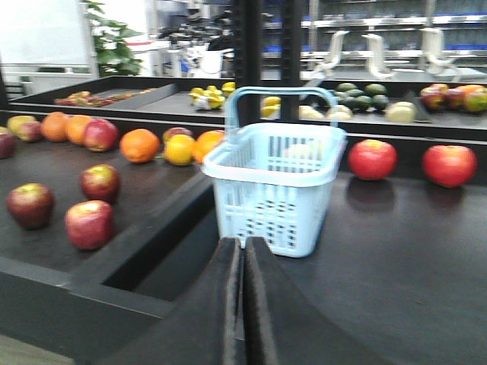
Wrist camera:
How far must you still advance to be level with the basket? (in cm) 38.8 centimetres
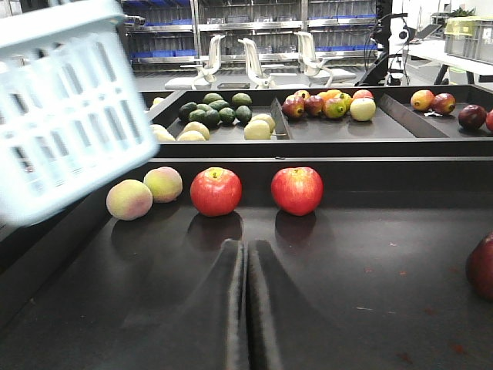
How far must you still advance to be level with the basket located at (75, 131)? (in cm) 29.4 centimetres
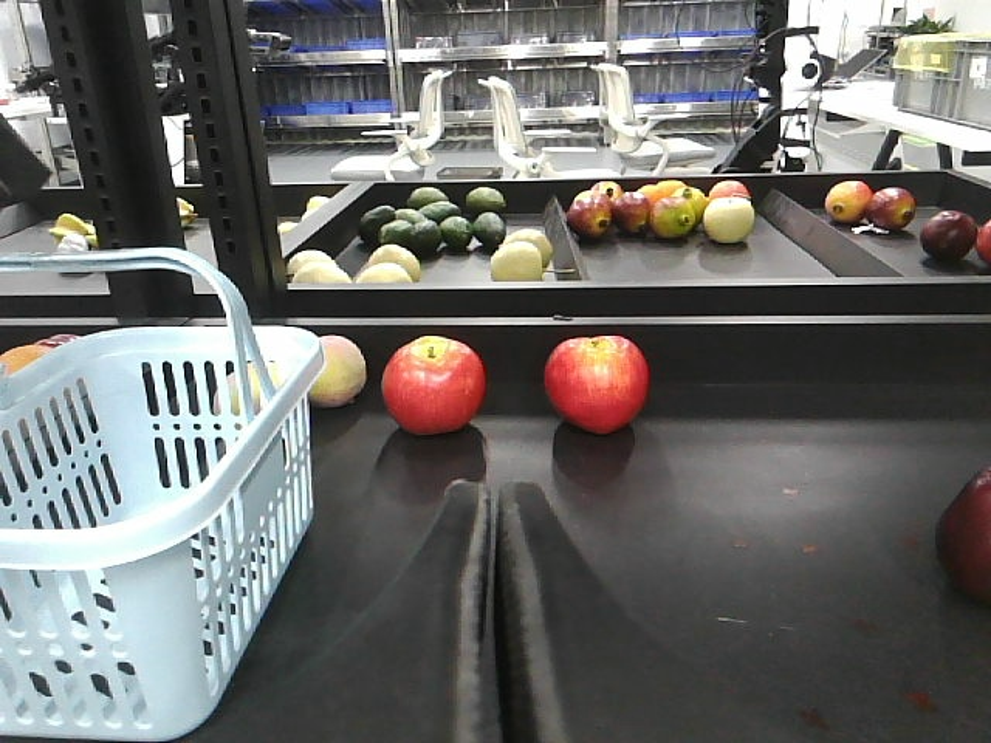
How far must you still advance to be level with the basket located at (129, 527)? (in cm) 19.2 centimetres
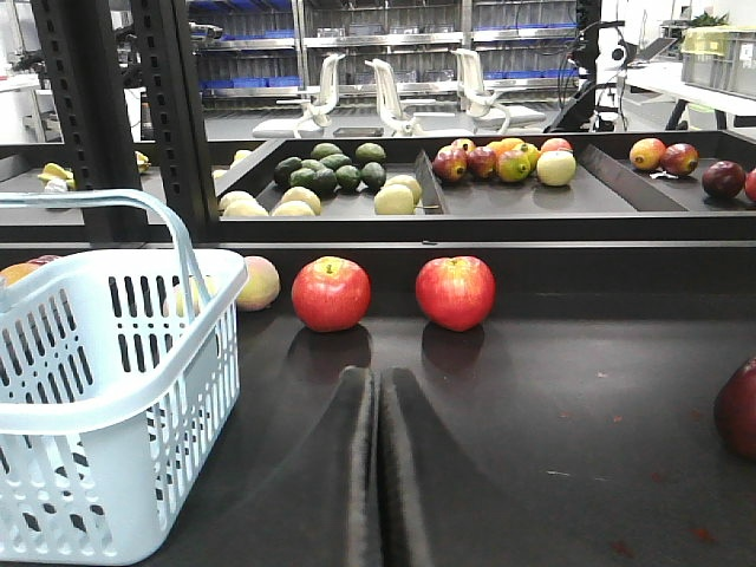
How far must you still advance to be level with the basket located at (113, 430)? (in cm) 20.2 centimetres
